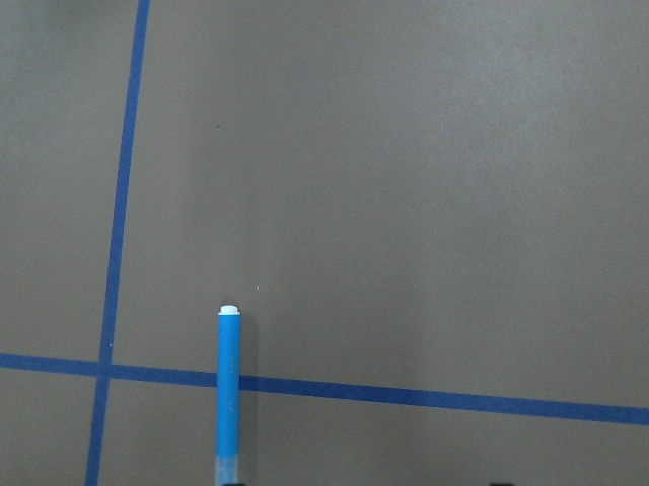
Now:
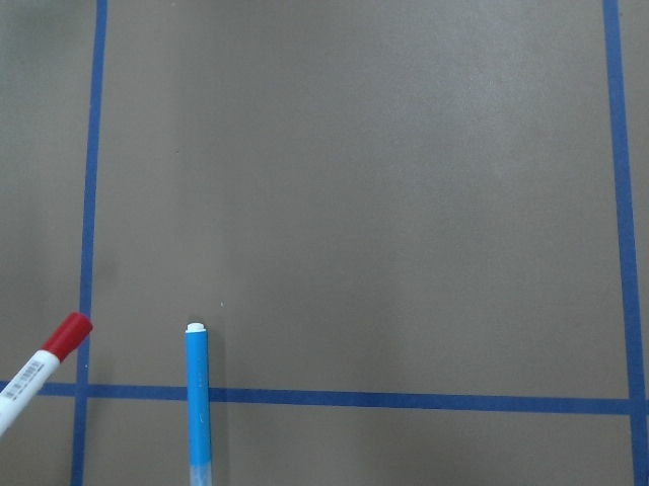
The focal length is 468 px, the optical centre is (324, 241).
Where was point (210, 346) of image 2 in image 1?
[243, 331]
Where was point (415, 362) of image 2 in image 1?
[461, 360]
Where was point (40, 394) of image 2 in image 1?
[58, 372]
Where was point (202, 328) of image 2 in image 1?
[236, 311]
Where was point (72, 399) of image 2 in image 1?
[93, 379]
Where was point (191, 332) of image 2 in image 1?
[224, 314]
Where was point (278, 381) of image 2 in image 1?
[313, 371]
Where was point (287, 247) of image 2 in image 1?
[329, 232]
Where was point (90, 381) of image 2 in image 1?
[114, 361]
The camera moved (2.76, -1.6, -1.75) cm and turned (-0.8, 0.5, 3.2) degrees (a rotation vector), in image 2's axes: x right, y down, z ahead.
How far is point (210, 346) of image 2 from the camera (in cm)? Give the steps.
In image 1: (243, 331)
Lens distortion: small
With the camera's turn undone = (243, 331) rotated by (0.8, -0.5, -3.2) degrees = (244, 329)
Parallax in x = 244 − 210 = 34 px
Pixels from centre = 244 − 324 = -80 px
Depth = (focal length × move right − pixels from centre × move ahead) / parallax = (468 × 2.76 − (-80) × (-1.75)) / 34 = (1291.68 − 140) / 34 = 1151.68 / 34 = 33.9 cm
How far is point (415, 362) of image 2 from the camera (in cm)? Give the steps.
In image 1: (461, 360)
Lens distortion: small
With the camera's turn undone = (461, 360) rotated by (0.8, -0.5, -3.2) degrees = (462, 345)
Parallax in x = 462 − 415 = 47 px
Pixels from centre = 462 − 324 = 138 px
Depth = (focal length × move right − pixels from centre × move ahead) / parallax = (468 × 2.76 − 138 × (-1.75)) / 47 = (1291.68 − (-241.5)) / 47 = 1533.18 / 47 = 32.6 cm
